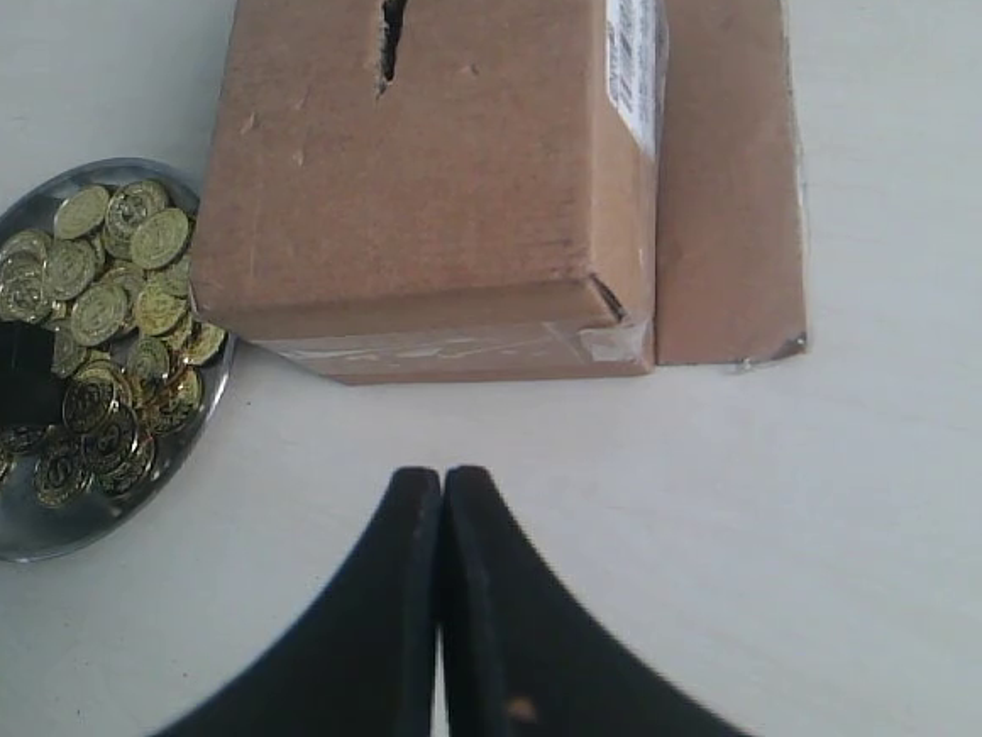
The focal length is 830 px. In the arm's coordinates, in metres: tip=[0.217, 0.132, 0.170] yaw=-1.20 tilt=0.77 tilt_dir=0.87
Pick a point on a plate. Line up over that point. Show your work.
Plate: pixel (5, 524)
Going straight down, the gripper lands at: (660, 544)
Gap right in the picture ≈ -0.304 m
Gap up in the picture ≈ 0.008 m
Picture right, in the arm's axes = (cos(yaw), sin(yaw)) = (cos(-1.20), sin(-1.20)) = (0.362, -0.932)
Picture up, in the arm's axes = (-sin(yaw), cos(yaw)) = (0.932, 0.362)
Move = gap right × picture right + gap up × picture up = -0.304 × (0.362, -0.932) + 0.008 × (0.932, 0.362) = (-0.103, 0.286) m
Target = tip + move = (0.217, 0.132) + (-0.103, 0.286) = (0.114, 0.418) m
Distance to move = √((-0.103)² + 0.286²) = 0.304 m
Lined up before moving (within 0.02 m)? 0.304 ≥ 0.02, so no
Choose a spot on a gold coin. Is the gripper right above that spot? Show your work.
Gold coin: pixel (80, 212)
Going straight down, the gripper lands at: (660, 544)
Gap right in the picture ≈ -0.291 m
Gap up in the picture ≈ 0.168 m
Picture right, in the arm's axes = (cos(yaw), sin(yaw)) = (cos(-1.20), sin(-1.20)) = (0.362, -0.932)
Picture up, in the arm's axes = (-sin(yaw), cos(yaw)) = (0.932, 0.362)
Move = gap right × picture right + gap up × picture up = -0.291 × (0.362, -0.932) + 0.168 × (0.932, 0.362) = (0.051, 0.332) m
Target = tip + move = (0.217, 0.132) + (0.051, 0.332) = (0.268, 0.464) m
Distance to move = √(0.051² + 0.332²) = 0.336 m
Lined up (within 0.02 m)? 0.336 ≥ 0.02, so no
